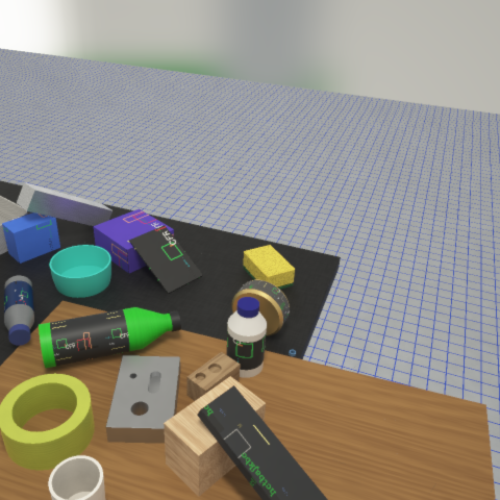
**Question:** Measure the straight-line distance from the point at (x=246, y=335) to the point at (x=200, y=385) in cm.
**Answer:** 8.9 centimetres

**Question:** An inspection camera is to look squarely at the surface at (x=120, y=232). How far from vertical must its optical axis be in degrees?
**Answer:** 0°

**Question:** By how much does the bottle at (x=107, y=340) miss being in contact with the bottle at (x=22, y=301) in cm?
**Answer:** 1.9 centimetres

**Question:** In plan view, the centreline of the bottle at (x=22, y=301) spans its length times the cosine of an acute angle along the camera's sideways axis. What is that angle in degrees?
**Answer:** 69°

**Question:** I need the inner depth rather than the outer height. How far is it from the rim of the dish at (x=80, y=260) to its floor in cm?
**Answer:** 4.0 centimetres

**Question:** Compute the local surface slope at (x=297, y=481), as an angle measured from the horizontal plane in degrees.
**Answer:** 23°

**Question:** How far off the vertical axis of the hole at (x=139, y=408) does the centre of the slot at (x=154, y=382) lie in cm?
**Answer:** 4.7 centimetres

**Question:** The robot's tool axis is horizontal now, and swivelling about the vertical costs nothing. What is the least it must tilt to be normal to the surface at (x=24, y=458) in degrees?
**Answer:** 0°

